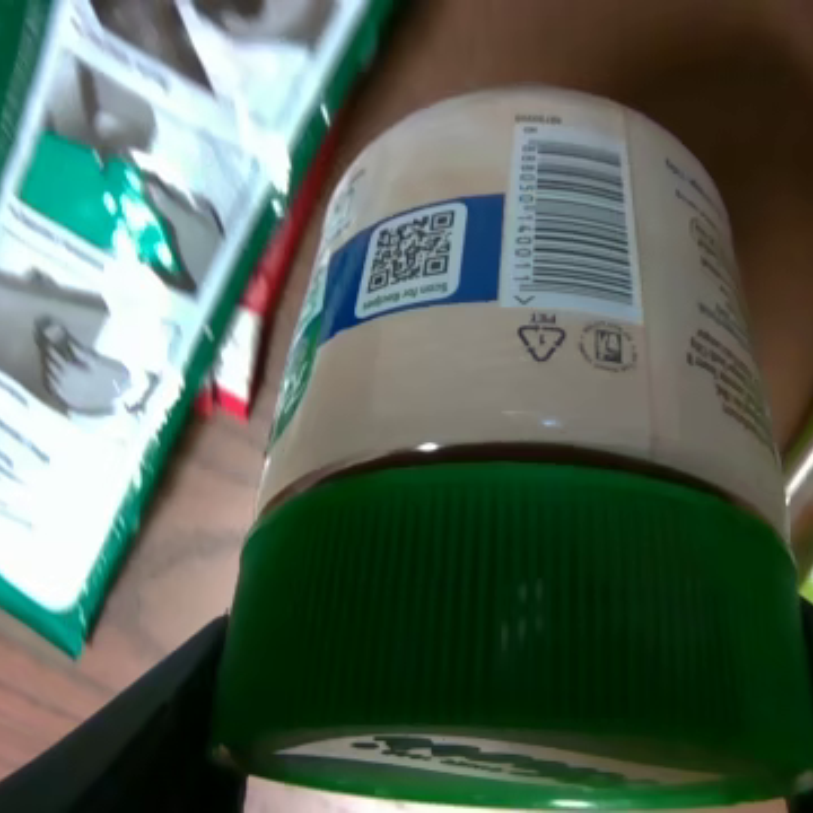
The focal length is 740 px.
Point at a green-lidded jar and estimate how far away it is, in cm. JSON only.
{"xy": [513, 644], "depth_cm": 6.2}
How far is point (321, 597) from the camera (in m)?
0.068
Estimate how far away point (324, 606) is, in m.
0.068
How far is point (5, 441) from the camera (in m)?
0.202
